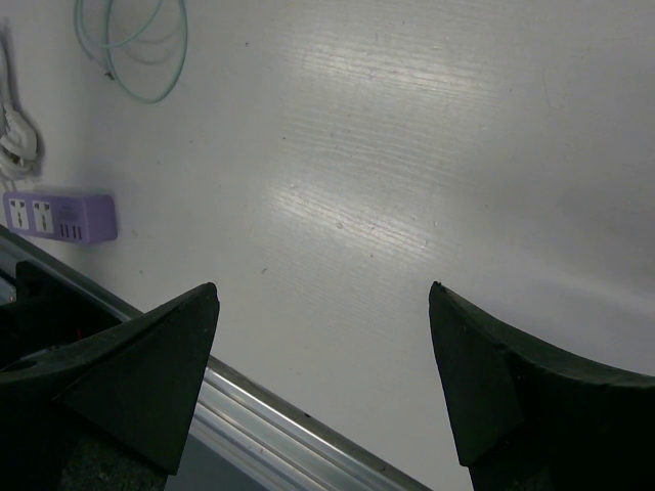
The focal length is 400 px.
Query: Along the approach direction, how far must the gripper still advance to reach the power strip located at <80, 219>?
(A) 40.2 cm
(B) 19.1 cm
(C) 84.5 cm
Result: (B)
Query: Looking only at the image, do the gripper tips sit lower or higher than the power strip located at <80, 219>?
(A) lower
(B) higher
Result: (A)
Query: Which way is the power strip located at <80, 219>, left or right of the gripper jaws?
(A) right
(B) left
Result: (B)
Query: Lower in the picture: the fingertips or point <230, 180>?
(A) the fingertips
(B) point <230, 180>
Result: (A)
